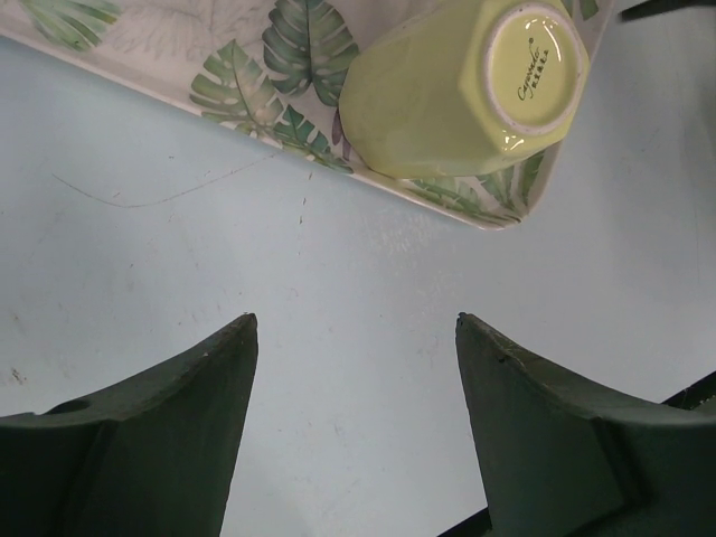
**Question:** Give the along-axis distance from the fingertip plane to the leaf-print tray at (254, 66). Round it.
**Answer:** 0.15 metres in the pointing direction.

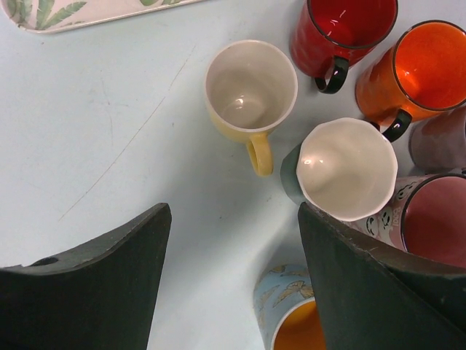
**Question:** Give the along-axis distance from the fingertip plane to the tray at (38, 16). Round it.
**Answer:** 0.28 metres in the pointing direction.

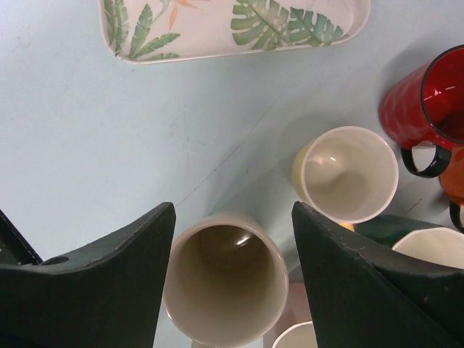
**Question:** Give the along-axis distance from the fingertip plane to the leaf-print tray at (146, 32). Round it.
**Answer:** 0.26 metres in the pointing direction.

